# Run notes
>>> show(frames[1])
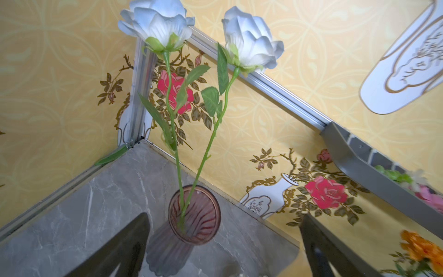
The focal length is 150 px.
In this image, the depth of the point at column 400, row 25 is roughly 28 cm.
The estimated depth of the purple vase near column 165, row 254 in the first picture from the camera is 32 cm.
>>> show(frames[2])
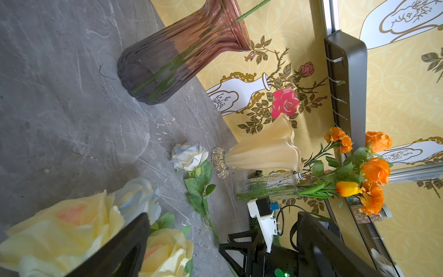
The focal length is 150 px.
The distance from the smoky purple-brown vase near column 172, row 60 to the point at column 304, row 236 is 25 cm.
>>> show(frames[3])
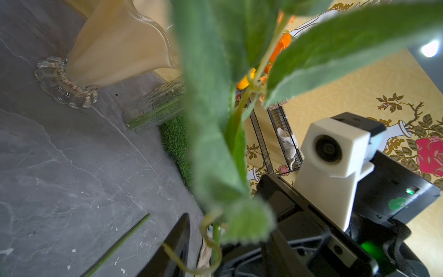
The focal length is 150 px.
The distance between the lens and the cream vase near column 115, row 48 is 21 cm.
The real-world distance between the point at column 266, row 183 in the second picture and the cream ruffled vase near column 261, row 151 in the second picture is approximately 15 cm.
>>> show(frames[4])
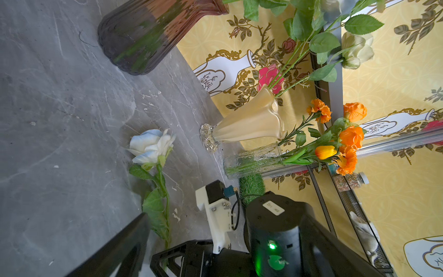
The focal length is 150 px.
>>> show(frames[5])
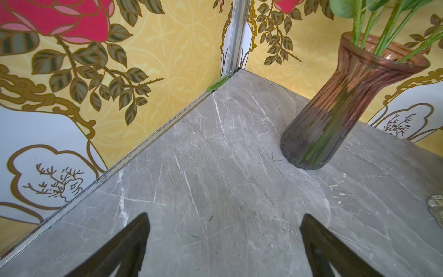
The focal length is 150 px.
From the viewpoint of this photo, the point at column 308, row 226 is 8 cm away.
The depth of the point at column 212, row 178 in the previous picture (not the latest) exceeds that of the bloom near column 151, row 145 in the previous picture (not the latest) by 22 cm.
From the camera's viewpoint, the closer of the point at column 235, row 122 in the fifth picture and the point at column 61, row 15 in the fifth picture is the point at column 61, row 15 in the fifth picture.
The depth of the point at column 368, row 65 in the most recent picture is 18 cm.
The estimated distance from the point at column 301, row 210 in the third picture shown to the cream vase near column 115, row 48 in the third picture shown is 29 cm.
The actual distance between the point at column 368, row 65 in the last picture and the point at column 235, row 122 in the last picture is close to 26 cm.
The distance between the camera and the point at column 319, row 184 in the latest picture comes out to 31 cm.
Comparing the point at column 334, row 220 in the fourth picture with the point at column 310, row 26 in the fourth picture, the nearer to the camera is the point at column 310, row 26 in the fourth picture.
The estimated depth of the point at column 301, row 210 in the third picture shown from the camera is 13 cm.
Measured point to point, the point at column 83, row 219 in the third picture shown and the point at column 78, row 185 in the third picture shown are 5 cm apart.
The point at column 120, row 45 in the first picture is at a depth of 36 cm.
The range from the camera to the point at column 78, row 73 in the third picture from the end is 25 cm.
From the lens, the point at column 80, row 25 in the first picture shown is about 27 cm away.
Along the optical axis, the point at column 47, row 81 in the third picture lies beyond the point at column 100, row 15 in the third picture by 5 cm.
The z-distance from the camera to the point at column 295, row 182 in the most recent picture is 30 cm.
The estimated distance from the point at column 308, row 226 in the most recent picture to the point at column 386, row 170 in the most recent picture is 42 cm.
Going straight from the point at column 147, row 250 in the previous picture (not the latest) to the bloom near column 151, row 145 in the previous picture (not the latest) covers 15 cm.
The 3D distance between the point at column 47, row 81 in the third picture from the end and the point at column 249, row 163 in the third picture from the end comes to 70 cm.
